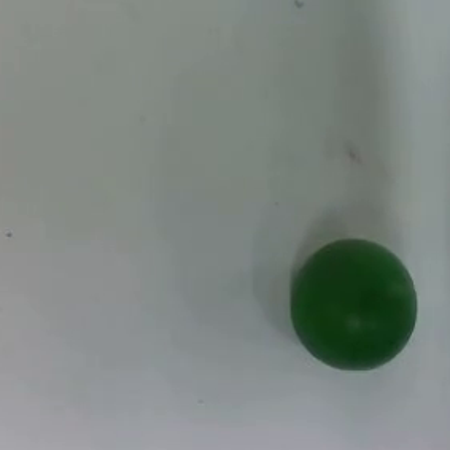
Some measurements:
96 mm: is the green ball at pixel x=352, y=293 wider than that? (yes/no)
No
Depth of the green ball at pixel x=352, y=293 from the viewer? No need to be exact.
I'd say 324 mm.
